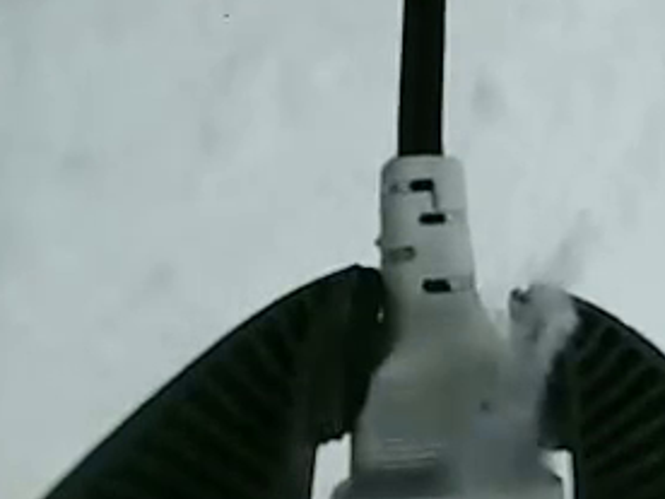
> depth from camera for the white two-prong plug at (434, 398)
Tell me briefly.
Roughly 12.1cm.
> What depth does the camera see point (596, 324) at? Tell me briefly.
12.3cm or so.
> Estimate the distance between the camera and point (189, 182). Tell me briefly.
I'd say 25.9cm.
> How far is point (193, 261) from where the picture was taken? Tell me briefly.
Roughly 26.5cm from the viewpoint.
> I want to know how far point (13, 345) is from the camera. Tell me briefly.
It's 27.0cm away.
> For this image, determine the depth of point (630, 210). Tell me briefly.
Depth: 26.6cm.
